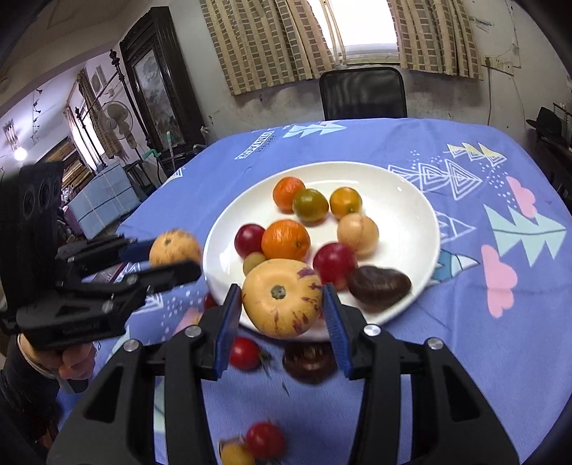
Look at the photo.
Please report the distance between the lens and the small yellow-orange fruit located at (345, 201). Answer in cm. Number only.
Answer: 22.9
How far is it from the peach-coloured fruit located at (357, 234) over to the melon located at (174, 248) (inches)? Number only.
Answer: 5.9
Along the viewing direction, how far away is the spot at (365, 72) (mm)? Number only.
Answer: 787
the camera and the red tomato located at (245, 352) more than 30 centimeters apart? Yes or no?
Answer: no
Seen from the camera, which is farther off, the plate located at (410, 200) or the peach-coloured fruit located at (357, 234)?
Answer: plate
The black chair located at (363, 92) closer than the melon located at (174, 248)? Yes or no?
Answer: no
